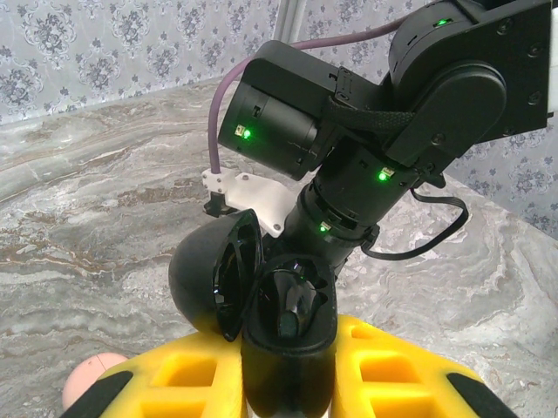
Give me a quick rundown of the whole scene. A black robot arm with lit green LEDs reaches in from the upper right over a marble-patterned surface. In the foreground, yellow gripper fingers are at a small black case with its lid open. A pale pink rounded object sits at the lower left, and patterned wallpaper is in the background.
How far away from the viewer does the hinged lid at (219, 279) sit, in centimeters? 7.1 cm
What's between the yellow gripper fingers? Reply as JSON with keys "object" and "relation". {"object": "small glossy black case with its lid open", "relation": "between the yellow gripper fingers"}
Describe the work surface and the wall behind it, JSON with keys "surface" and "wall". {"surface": "grey and brown marble-patterned", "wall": "pale wallpaper with a grey floral pattern"}
